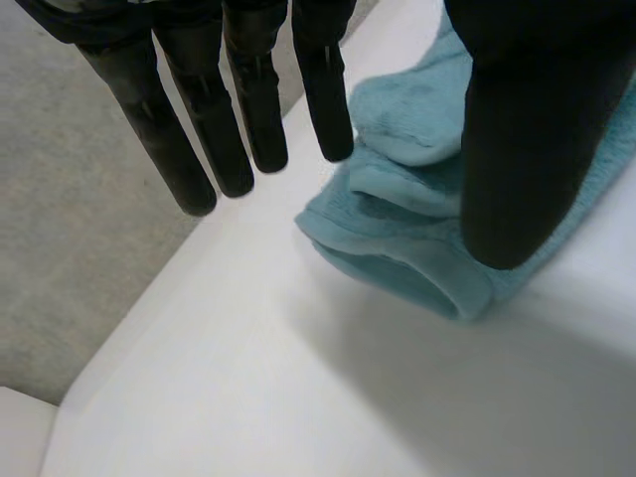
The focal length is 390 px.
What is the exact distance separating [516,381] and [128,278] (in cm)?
60.5

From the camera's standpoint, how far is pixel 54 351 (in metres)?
0.588

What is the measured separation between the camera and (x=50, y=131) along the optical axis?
536mm

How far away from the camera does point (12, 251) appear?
21.37 inches

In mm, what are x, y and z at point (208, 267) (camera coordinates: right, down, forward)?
(-132, 31, 464)

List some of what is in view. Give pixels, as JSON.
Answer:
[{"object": "towel", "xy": [397, 213]}]

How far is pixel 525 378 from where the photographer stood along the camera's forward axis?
0.463 feet

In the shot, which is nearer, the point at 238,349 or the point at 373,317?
the point at 373,317

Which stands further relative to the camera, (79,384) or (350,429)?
(79,384)

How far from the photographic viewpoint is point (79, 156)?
556mm

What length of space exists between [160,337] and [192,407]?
0.171 metres

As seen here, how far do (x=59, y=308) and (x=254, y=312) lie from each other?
438 mm

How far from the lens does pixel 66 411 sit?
21.25 inches

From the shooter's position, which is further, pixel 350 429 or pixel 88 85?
pixel 88 85

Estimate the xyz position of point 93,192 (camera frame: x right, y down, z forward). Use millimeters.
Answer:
(-333, -73, 573)

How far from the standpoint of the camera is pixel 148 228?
24.25 inches

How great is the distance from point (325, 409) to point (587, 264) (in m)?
0.133

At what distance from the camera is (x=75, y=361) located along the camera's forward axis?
1.980 feet
